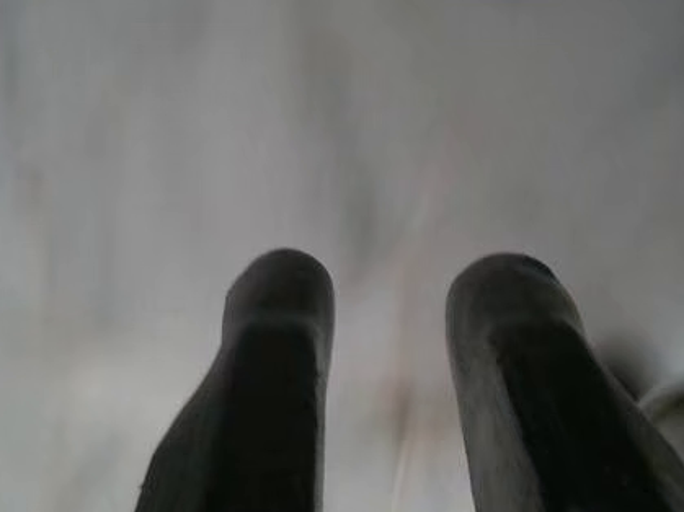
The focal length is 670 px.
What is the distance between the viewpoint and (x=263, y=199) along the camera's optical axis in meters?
0.65

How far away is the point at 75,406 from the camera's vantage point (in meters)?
0.68

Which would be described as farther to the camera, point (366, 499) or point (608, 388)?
point (366, 499)

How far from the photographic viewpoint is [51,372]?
0.69m

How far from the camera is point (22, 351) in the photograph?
2.315 ft

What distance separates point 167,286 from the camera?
66.2 centimetres

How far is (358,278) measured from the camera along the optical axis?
0.63 m

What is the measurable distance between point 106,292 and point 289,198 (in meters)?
0.21

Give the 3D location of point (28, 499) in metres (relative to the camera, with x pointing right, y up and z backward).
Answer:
(-0.331, -0.258, -0.706)

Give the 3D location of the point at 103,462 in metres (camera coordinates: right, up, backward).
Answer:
(-0.241, -0.209, -0.677)

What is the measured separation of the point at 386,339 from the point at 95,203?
0.33 m

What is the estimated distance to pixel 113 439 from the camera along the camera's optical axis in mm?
674

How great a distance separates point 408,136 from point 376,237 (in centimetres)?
9.8

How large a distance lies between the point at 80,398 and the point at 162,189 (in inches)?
9.04

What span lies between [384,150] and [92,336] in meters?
0.35

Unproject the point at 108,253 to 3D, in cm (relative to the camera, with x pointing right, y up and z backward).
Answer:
(-23.7, 0.3, -67.9)

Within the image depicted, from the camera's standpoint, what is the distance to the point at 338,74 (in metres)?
0.63

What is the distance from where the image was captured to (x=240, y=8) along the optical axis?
649 millimetres

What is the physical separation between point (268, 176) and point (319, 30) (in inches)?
5.74
